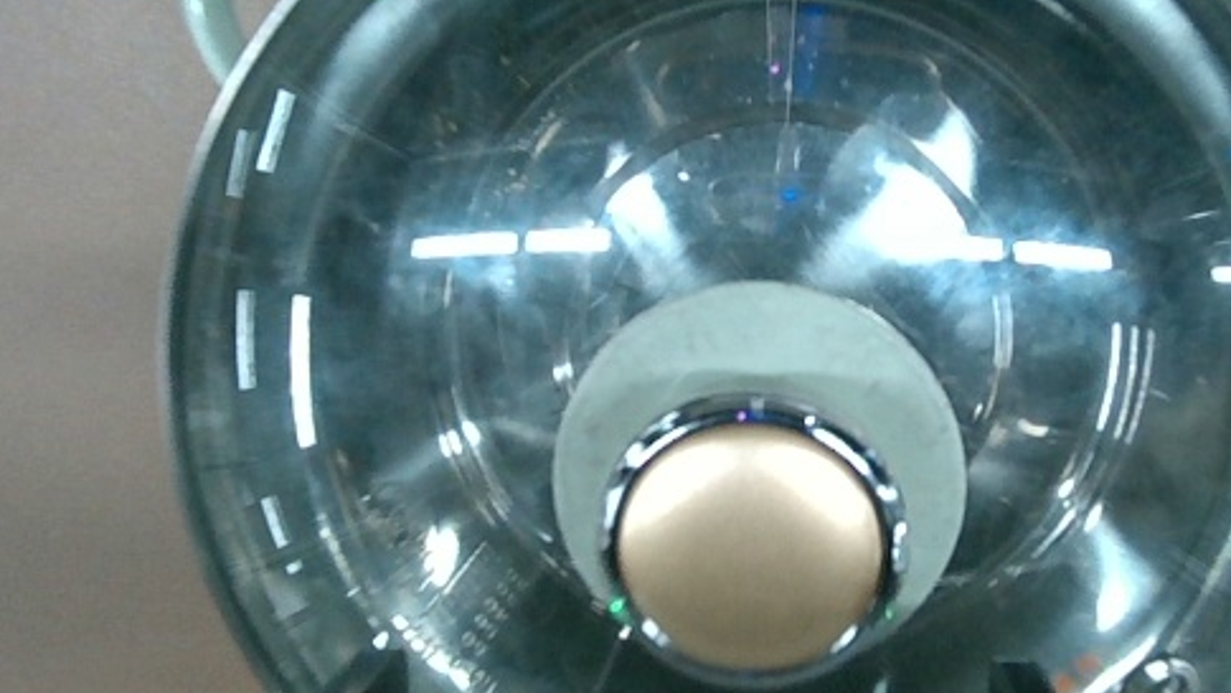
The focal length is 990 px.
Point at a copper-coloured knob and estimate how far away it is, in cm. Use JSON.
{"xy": [755, 541], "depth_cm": 13.6}
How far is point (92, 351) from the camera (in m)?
0.34
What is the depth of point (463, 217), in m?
0.22
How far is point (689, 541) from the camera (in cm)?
13.7
